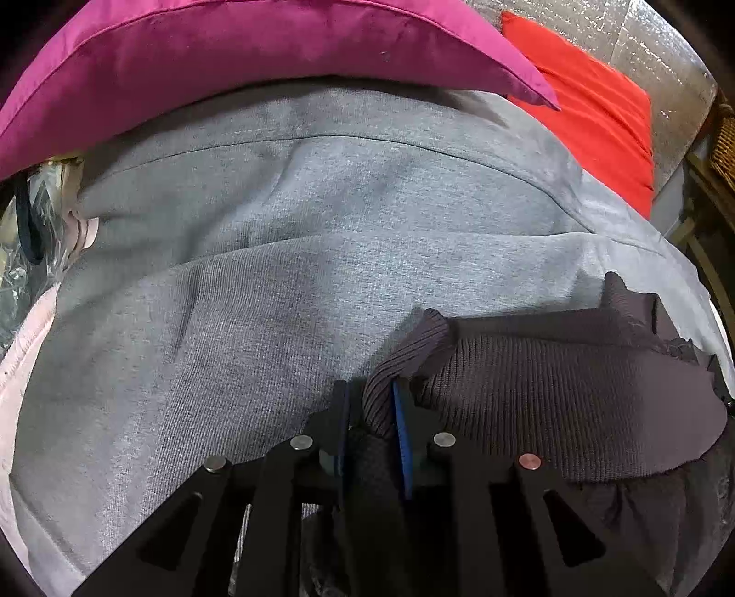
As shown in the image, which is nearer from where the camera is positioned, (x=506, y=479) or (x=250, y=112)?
(x=506, y=479)

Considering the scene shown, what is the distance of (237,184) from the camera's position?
13.1 cm

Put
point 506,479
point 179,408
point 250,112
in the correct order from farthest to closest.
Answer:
point 250,112
point 179,408
point 506,479

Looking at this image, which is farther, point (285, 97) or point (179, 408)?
point (285, 97)

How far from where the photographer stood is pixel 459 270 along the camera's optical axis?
136 millimetres

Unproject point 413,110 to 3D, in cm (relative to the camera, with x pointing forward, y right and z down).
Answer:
(13.3, 2.8, -12.1)

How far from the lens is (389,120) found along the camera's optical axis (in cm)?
13.1

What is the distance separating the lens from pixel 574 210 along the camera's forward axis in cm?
18.8

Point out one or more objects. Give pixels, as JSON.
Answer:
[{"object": "dark ribbed knit garment", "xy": [574, 404]}, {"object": "magenta cushion", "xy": [230, 60]}]

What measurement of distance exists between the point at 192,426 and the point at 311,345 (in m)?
0.062

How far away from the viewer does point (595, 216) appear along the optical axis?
212mm

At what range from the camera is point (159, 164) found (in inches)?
4.62

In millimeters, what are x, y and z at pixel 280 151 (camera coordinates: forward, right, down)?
(129, -46, -89)

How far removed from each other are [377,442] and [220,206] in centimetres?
13.8

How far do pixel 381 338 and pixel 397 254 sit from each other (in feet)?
0.140

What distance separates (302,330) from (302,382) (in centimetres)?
2.2

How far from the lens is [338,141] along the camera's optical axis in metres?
0.130

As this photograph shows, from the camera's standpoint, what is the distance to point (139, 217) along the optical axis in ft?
0.412
